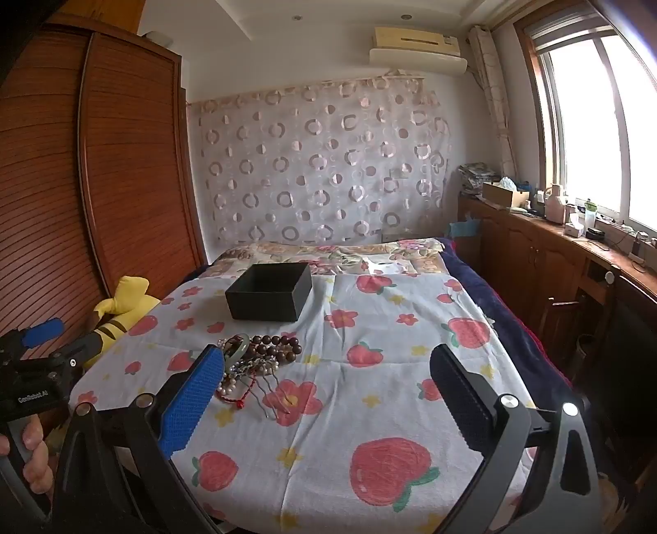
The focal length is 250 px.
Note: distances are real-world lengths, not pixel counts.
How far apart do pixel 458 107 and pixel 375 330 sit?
2412 millimetres

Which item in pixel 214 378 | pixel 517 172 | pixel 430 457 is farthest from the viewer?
pixel 517 172

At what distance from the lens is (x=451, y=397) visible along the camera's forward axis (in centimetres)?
8.0

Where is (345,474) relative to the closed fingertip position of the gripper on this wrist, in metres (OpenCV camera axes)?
(0.016, 0.146, 0.052)

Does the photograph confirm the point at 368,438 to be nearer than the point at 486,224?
Yes

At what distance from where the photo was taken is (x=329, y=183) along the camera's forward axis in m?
2.12

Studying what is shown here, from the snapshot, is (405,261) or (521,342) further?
(405,261)

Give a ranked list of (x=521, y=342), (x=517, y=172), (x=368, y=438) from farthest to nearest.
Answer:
1. (x=517, y=172)
2. (x=521, y=342)
3. (x=368, y=438)

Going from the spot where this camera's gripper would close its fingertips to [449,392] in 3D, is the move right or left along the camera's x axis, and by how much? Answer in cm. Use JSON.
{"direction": "right", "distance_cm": 4.6}

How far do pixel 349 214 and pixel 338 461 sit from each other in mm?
2174

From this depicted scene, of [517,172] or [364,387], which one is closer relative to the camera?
[364,387]

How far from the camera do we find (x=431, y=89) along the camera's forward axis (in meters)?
1.68

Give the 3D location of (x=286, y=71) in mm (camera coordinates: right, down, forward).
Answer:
(-367, -1858, 1703)

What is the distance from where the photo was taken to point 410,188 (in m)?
2.08

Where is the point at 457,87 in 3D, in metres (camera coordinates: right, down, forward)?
(1.218, -1.771, 1.631)

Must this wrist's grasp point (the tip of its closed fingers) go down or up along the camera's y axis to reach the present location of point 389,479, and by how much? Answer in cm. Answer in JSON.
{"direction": "down", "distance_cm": 14.8}

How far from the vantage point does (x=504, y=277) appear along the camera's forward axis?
1.44m

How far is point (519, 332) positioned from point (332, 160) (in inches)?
75.50

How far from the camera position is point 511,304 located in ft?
4.45

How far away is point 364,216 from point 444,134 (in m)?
1.11

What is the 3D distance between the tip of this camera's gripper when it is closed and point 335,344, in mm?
243

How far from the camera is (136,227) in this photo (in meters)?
0.90

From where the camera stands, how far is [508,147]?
4.927 ft

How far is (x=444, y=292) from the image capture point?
0.47 meters

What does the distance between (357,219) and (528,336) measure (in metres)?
1.80

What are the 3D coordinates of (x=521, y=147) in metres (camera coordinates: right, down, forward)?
(1.604, -1.070, 1.410)

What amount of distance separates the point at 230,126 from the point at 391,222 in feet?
5.73
